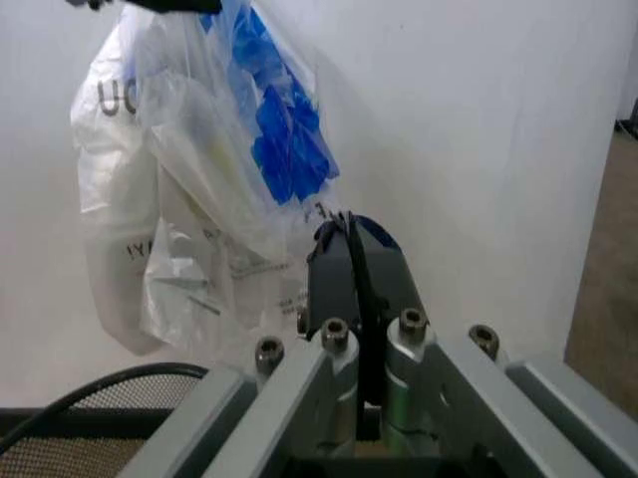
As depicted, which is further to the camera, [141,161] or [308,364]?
[141,161]

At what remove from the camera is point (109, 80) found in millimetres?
360

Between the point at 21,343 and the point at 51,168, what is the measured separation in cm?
25.0

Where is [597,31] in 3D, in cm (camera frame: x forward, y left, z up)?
(36.4, -31.7, 17.8)

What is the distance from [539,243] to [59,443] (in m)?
0.830

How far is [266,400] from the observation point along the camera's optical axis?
0.067 metres

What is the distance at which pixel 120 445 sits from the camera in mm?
572

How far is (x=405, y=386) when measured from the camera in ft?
0.288

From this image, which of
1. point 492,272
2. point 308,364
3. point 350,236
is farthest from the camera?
point 492,272

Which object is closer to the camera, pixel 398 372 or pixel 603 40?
pixel 398 372

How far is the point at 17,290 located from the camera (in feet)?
1.657

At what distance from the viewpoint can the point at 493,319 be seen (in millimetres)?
472

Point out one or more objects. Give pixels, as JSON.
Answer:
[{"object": "garbage bag", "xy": [230, 179]}]

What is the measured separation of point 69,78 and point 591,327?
104.5 centimetres

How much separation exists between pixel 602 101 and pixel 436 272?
24.4 centimetres

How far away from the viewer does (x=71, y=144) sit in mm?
436

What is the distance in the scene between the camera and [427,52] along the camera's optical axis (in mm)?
380

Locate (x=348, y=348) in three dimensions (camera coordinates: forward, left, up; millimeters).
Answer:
(85, -8, -21)
